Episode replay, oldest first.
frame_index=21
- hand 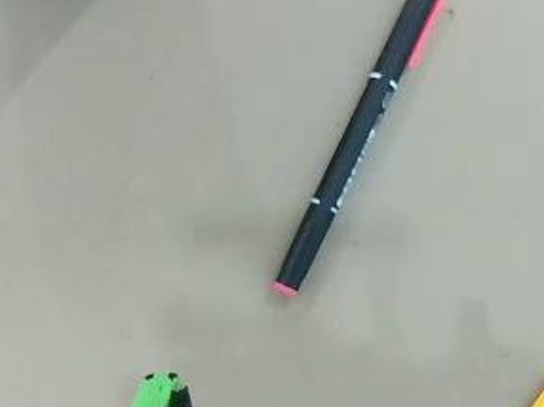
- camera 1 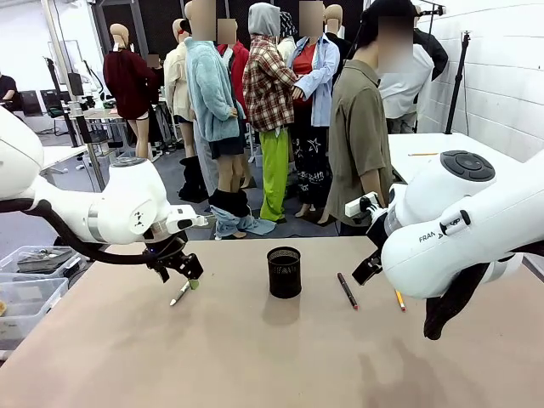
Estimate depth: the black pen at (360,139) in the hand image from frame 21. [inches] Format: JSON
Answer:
{"value_in": 9.6}
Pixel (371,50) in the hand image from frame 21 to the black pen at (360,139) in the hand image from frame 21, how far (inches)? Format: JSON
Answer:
{"value_in": 1.5}
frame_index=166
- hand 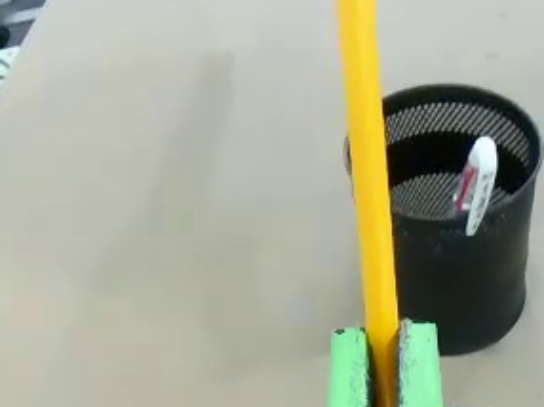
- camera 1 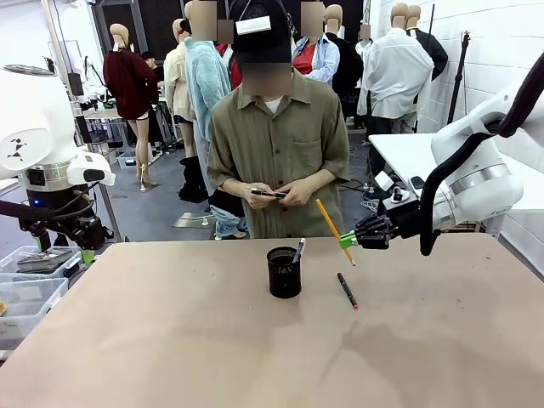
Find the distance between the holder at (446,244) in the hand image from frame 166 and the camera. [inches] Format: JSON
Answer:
{"value_in": 10.0}
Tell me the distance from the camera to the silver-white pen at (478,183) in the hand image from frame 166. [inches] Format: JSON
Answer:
{"value_in": 8.5}
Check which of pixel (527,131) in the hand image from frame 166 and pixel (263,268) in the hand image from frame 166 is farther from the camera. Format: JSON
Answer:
{"value": "pixel (263,268) in the hand image from frame 166"}
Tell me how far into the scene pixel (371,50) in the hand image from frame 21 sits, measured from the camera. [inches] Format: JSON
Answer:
{"value_in": 10.0}
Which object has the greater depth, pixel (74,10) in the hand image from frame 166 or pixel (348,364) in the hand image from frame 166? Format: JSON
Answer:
{"value": "pixel (74,10) in the hand image from frame 166"}
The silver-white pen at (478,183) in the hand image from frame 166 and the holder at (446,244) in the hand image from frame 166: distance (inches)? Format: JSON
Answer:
{"value_in": 1.8}
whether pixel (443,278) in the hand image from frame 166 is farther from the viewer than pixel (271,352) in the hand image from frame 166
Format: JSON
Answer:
{"value": false}
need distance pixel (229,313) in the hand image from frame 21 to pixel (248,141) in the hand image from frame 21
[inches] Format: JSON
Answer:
{"value_in": 2.4}
